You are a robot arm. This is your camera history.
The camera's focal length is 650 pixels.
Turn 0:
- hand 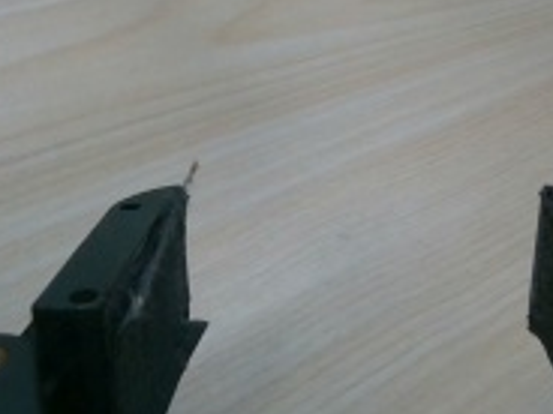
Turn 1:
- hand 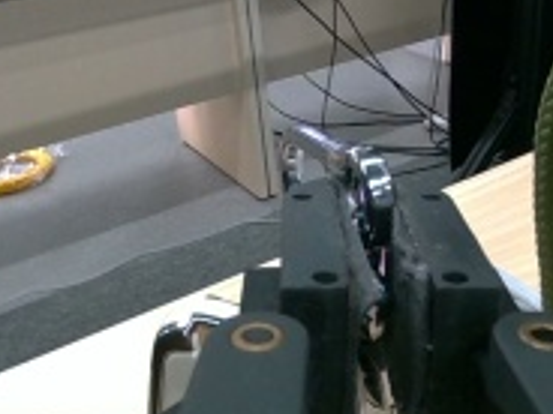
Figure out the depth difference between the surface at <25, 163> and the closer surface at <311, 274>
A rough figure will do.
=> 203 cm behind.
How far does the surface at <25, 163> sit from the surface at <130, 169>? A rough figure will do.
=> About 34 cm.
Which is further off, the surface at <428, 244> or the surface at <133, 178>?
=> My answer is the surface at <133, 178>.
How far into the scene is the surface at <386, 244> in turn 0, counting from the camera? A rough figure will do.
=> Maybe 16 cm.
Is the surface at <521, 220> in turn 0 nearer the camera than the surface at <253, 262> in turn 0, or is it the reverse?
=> The surface at <253, 262> in turn 0, by the look of it.
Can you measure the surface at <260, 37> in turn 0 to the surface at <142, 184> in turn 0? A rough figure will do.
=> I'd say 6 cm.
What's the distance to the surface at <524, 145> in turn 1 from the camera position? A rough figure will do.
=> Depth: 149 cm.
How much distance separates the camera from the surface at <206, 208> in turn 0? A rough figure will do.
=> The surface at <206, 208> in turn 0 sits about 15 cm away.
